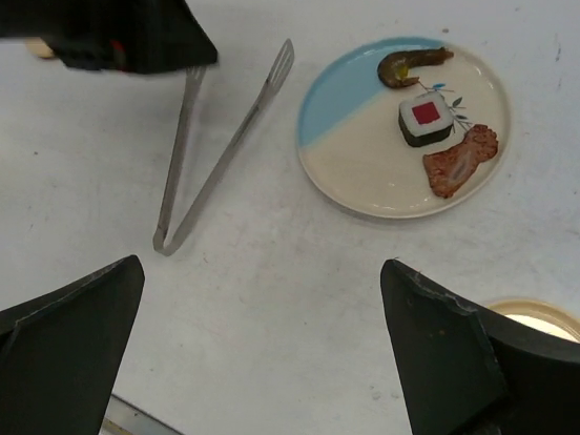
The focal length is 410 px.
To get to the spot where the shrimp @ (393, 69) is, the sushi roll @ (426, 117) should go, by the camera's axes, 2 cm to the left, 6 cm up and 5 cm forward.
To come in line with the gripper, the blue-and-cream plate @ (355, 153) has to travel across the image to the left.
